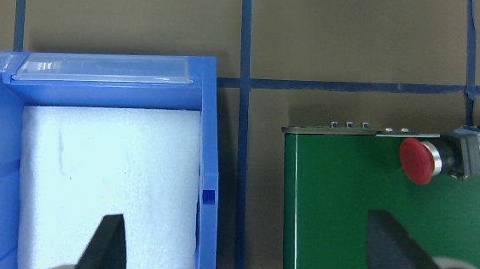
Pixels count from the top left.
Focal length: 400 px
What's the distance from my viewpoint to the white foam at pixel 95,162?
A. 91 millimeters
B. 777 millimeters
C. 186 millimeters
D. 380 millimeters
D
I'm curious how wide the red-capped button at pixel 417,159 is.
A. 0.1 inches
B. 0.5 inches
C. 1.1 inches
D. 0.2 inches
C
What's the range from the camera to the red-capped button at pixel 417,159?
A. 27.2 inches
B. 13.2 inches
B
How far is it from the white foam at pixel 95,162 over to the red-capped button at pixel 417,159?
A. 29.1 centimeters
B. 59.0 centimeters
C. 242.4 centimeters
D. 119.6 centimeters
A
